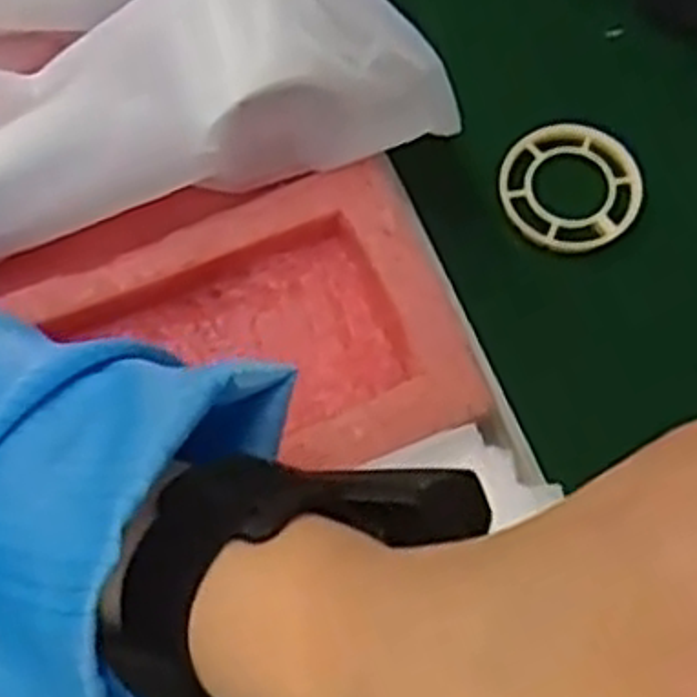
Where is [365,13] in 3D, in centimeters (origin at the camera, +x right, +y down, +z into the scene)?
(0.5, -10.9, 35.8)

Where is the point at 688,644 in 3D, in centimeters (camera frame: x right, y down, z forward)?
(5.3, 4.7, 18.0)

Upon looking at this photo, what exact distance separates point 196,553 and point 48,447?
2.09 inches

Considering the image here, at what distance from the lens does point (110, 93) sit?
360mm

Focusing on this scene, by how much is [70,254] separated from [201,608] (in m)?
0.188

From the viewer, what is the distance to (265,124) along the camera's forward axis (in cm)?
36.6

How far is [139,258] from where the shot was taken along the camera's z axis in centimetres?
38.0

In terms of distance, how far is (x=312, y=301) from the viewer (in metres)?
0.392

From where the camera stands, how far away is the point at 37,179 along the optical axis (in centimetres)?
36.0

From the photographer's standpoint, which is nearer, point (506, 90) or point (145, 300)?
point (145, 300)

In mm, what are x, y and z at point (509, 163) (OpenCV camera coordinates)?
(60, -71, 426)

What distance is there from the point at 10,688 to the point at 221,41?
212 millimetres

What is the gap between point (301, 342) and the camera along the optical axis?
0.384 m

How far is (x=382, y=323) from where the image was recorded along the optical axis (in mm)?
389

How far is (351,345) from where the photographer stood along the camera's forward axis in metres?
0.386

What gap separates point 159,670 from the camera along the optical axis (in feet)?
0.788

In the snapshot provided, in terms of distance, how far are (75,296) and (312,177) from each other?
9.4 centimetres

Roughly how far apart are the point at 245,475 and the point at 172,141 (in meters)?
0.143

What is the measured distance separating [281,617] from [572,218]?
0.786ft
